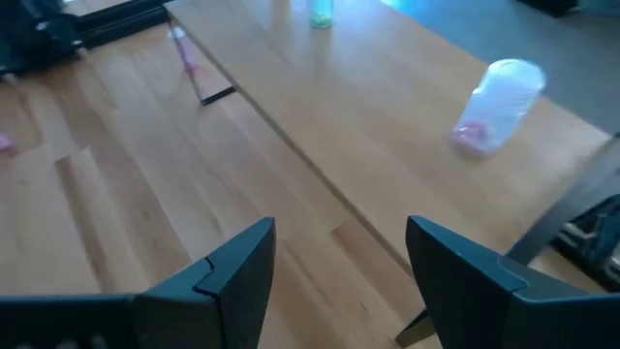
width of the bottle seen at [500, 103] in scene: 3.5 cm.
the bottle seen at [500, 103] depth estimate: 19.7 cm.
